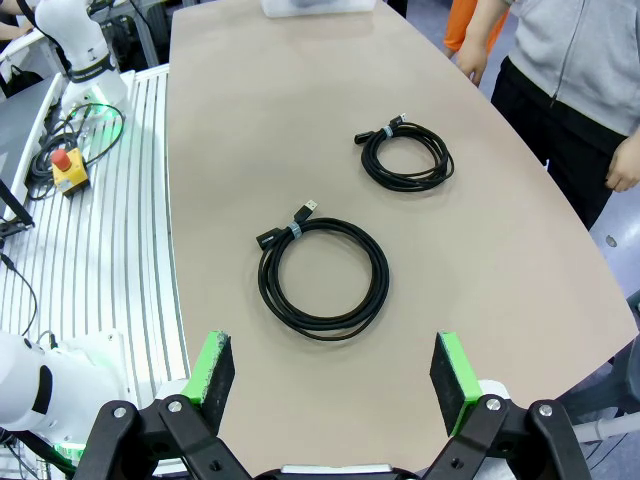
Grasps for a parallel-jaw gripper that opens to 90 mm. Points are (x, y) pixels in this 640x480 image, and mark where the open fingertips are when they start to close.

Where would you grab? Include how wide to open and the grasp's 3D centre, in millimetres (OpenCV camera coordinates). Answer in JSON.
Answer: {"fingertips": [[252, 271], [287, 272]], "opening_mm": 42, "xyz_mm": [-61, 28, 423]}

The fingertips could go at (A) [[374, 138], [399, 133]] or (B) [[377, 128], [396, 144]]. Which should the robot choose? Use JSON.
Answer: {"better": "B", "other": "too_narrow"}

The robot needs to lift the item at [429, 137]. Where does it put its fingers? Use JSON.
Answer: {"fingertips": [[345, 143], [384, 153]]}

